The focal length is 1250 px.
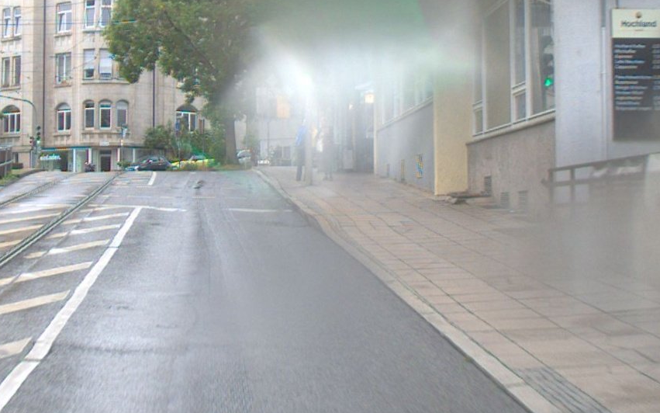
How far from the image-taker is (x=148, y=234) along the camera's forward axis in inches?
686

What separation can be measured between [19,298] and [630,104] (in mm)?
10908

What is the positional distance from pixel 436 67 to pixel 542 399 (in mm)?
19127

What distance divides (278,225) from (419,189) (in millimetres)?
8701

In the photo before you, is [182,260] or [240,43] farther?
[240,43]

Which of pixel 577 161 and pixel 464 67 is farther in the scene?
pixel 464 67

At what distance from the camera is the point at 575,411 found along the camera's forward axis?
22.4 ft

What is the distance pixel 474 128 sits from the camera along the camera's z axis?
1014 inches

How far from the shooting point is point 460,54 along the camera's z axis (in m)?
25.8

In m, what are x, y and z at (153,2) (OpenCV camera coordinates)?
(-9.91, -10.93, 69.75)

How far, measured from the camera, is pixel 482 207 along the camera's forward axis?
2166cm

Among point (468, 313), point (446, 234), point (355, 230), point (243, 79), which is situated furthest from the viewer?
point (243, 79)

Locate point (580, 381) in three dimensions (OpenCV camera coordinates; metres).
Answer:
(1.43, 0.95, 7.41)

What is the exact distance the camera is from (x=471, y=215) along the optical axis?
2032 cm

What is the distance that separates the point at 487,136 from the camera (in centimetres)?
2465

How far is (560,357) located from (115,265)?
622cm

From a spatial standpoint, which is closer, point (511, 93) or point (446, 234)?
point (446, 234)

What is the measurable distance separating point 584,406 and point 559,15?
12470 millimetres

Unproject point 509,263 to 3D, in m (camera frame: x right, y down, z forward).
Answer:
(1.90, 0.57, 13.50)

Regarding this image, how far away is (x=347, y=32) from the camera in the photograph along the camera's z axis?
36.9m

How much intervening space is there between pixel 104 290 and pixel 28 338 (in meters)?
2.74

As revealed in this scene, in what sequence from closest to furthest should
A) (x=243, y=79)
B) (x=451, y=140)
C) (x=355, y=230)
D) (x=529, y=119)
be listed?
1. (x=355, y=230)
2. (x=529, y=119)
3. (x=451, y=140)
4. (x=243, y=79)

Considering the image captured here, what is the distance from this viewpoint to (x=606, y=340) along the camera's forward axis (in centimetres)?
872
